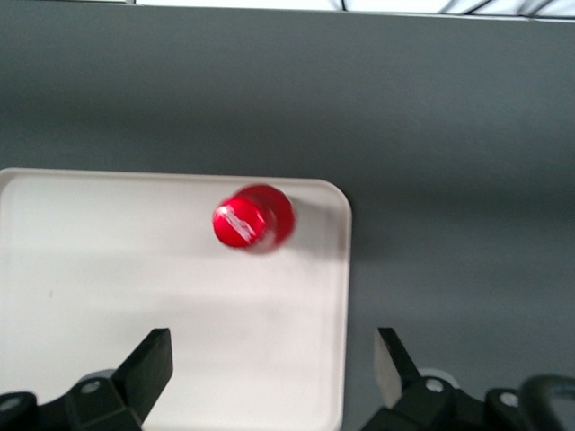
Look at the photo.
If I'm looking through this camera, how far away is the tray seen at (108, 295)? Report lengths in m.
0.364 m
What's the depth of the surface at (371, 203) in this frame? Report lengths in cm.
36.3 cm
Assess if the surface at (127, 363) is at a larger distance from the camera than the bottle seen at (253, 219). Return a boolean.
False
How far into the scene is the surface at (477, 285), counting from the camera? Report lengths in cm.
36.2 cm
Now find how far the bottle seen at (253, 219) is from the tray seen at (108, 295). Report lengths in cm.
25.8 cm
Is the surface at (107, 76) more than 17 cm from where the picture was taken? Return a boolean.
True
